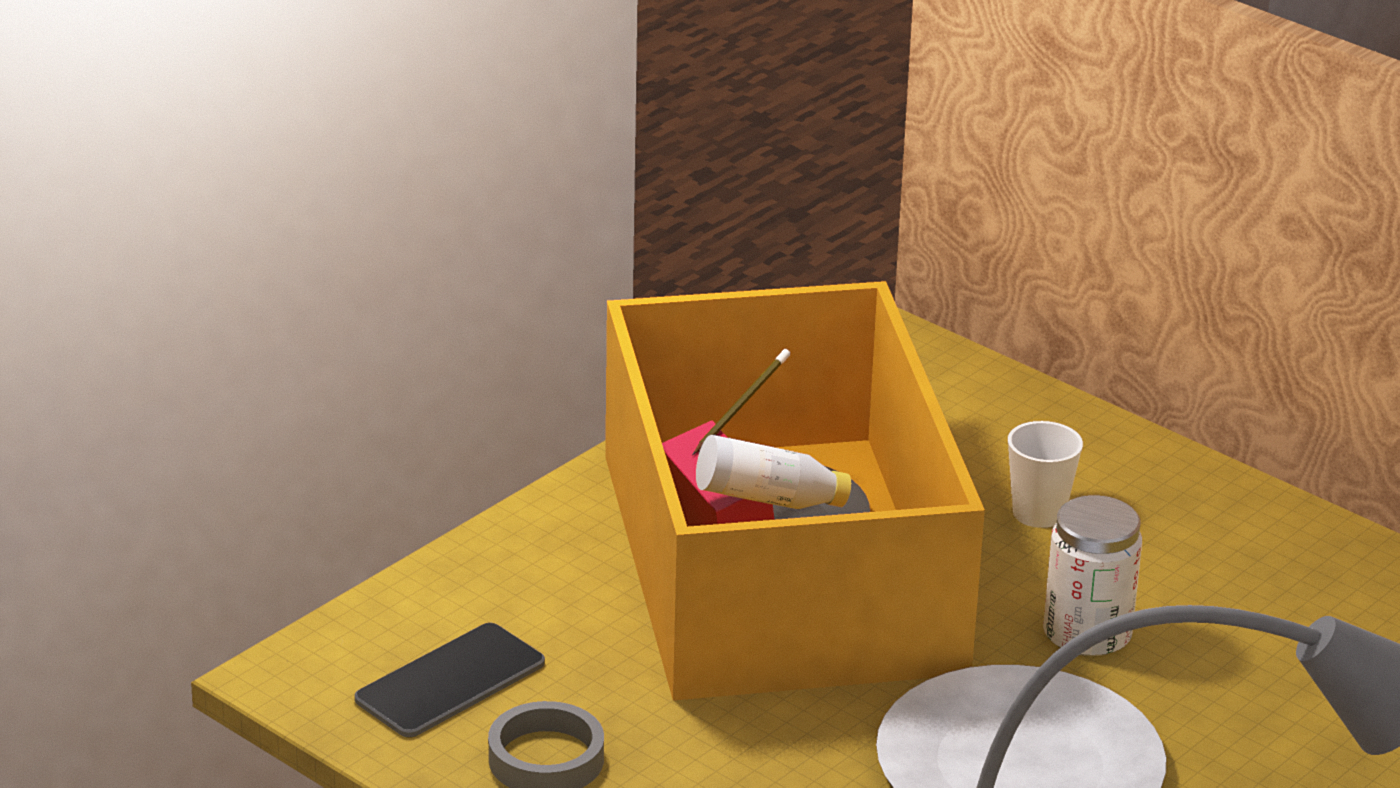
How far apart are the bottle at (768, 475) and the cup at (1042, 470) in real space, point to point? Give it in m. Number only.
0.29
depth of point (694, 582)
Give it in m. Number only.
2.92
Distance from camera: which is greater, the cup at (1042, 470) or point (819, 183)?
point (819, 183)
